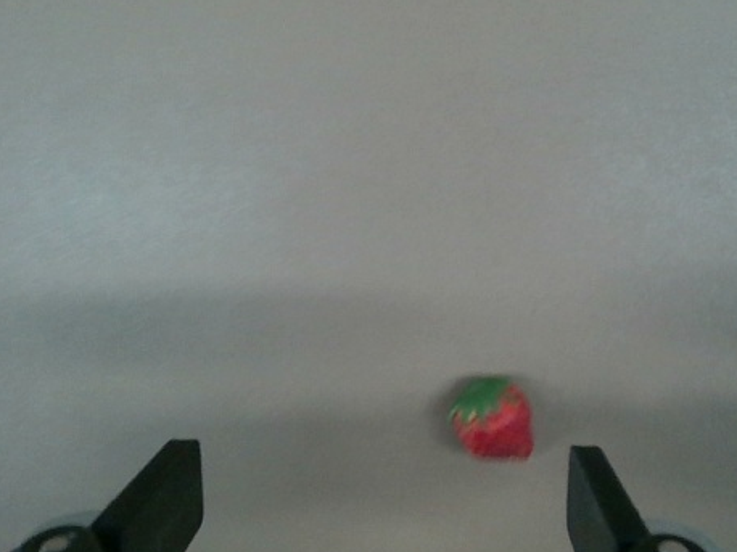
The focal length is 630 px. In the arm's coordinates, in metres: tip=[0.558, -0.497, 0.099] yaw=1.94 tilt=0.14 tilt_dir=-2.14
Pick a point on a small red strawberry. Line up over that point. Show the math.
Small red strawberry: at (489, 416)
Spot straight below the gripper: (421, 398)
Gap right in the picture ≈ 0.028 m
Gap up in the picture ≈ -0.001 m
Picture right, in the arm's axes = (cos(yaw), sin(yaw)) = (cos(1.94), sin(1.94)) = (-0.361, 0.933)
Picture up, in the arm's axes = (-sin(yaw), cos(yaw)) = (-0.933, -0.361)
Move = gap right × picture right + gap up × picture up = 0.028 × (-0.361, 0.933) + (-0.001) × (-0.933, -0.361) = (-0.009, 0.026) m
Target = tip + move = (0.558, -0.497) + (-0.009, 0.026) = (0.549, -0.471) m
Distance to move = √((-0.009)² + 0.026²) = 0.028 m
Lined up before moving (within 0.02 m)? 0.028 ≥ 0.02, so no
